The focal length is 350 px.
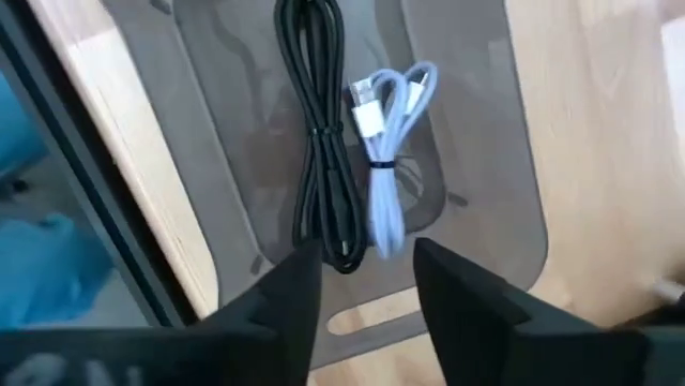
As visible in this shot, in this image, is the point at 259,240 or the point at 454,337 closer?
the point at 454,337

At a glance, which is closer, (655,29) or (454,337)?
(454,337)

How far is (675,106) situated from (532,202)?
0.344 feet

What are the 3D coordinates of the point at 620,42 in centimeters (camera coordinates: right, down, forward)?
(16.2, -8.8, 20.0)

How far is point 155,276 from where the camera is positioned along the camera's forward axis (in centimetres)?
18.7

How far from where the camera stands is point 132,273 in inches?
7.28

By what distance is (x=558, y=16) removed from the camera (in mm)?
193

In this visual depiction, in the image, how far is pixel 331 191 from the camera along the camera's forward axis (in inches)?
6.80

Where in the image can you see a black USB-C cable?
(319, 161)

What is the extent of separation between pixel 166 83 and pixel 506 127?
19.2cm

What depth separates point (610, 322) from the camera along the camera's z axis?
23.5 centimetres

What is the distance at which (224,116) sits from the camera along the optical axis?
0.186 m

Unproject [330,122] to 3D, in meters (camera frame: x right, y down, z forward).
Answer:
(-0.006, -0.035, 0.169)

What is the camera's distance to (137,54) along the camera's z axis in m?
0.177

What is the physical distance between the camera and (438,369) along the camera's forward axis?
23.2cm

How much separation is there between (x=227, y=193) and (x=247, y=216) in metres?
0.017

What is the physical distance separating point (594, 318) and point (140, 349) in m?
0.285

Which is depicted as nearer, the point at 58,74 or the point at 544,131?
the point at 58,74
